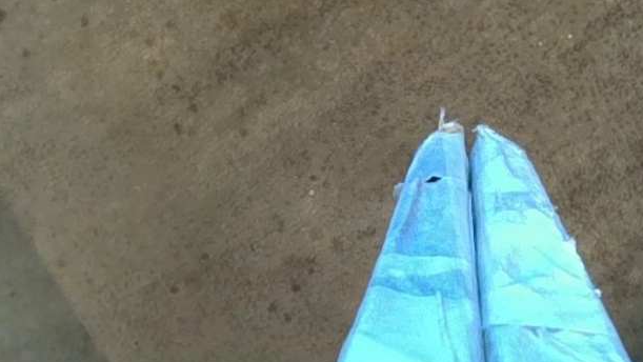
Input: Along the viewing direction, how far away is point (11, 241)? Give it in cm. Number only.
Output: 59.1
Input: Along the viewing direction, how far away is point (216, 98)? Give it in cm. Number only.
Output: 55.7
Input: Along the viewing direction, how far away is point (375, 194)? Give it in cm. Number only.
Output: 54.9
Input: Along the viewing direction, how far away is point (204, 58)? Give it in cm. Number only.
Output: 55.6
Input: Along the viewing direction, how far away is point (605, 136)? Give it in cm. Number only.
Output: 52.1
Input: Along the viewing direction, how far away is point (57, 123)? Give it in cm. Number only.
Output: 57.6
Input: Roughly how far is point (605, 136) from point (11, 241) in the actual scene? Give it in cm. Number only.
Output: 49.2
